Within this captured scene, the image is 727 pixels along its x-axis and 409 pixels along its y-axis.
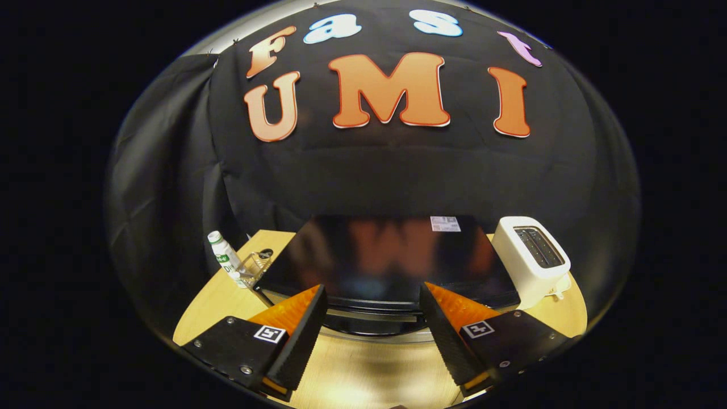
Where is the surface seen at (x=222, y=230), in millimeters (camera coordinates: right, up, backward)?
(-753, -111, -733)

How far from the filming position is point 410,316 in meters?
0.140

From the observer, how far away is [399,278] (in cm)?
18.0

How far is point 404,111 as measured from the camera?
0.442 m

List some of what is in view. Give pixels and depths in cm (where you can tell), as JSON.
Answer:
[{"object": "white pop-up toaster", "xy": [531, 259]}, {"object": "bottle", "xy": [225, 255], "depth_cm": 29.6}, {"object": "black toaster oven", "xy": [386, 255]}, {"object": "wooden tabletop", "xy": [363, 369]}]

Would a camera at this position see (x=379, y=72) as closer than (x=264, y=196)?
Yes

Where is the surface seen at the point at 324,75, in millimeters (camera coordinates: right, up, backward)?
(-137, 480, -409)

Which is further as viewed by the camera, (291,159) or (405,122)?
(291,159)

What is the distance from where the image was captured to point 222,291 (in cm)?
33.2

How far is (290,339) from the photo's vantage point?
6.5 cm

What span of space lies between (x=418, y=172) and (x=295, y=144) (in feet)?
1.406

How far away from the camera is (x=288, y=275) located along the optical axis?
7.47 inches

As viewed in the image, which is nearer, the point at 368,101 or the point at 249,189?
the point at 368,101

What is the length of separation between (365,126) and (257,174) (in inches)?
20.22

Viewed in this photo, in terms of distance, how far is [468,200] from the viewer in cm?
54.2

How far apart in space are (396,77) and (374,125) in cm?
18.7

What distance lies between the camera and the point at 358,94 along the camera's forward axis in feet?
1.426

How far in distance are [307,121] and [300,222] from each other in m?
0.479
